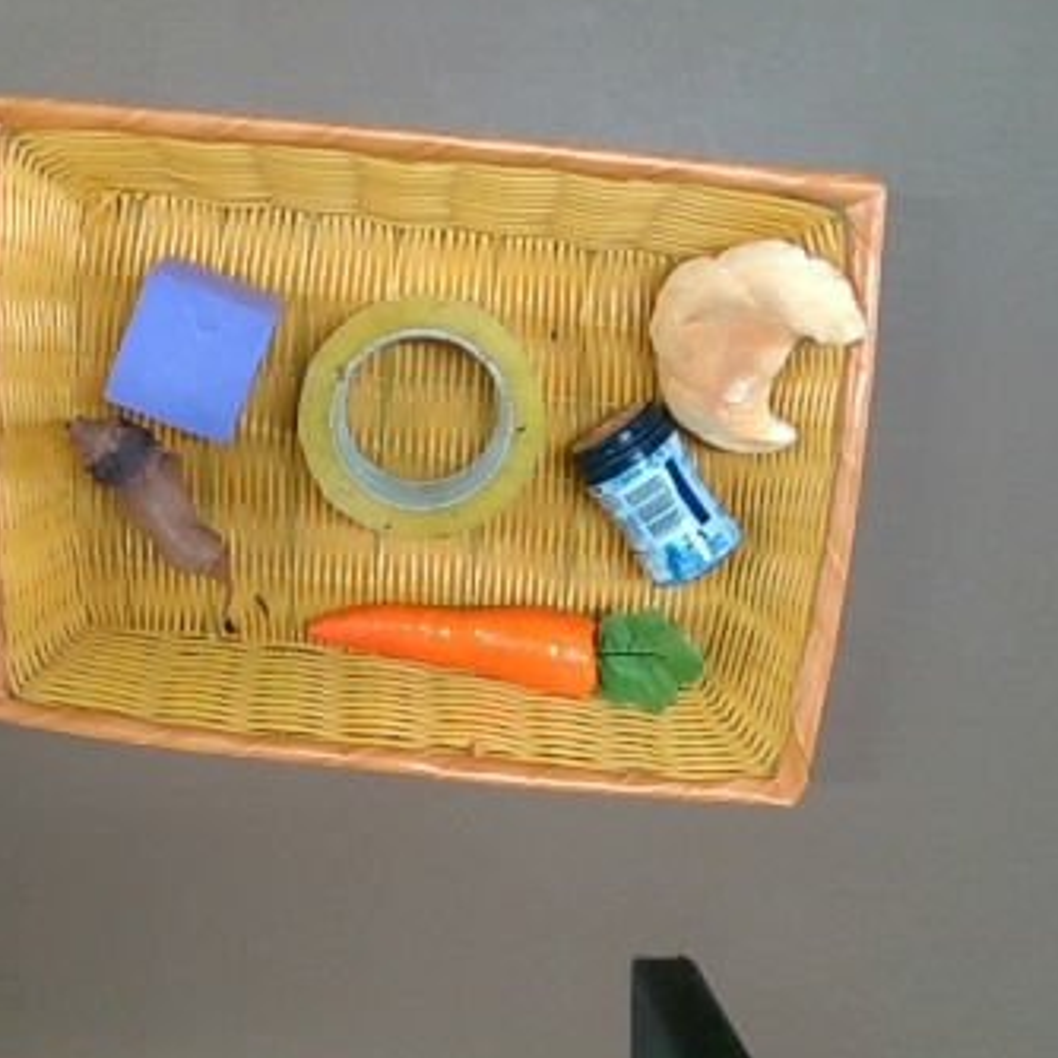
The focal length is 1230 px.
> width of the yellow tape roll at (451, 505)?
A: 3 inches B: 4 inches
B: 4 inches
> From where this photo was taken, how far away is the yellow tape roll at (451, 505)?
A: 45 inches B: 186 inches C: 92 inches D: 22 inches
D: 22 inches
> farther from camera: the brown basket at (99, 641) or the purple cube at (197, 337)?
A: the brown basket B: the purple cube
A: the brown basket
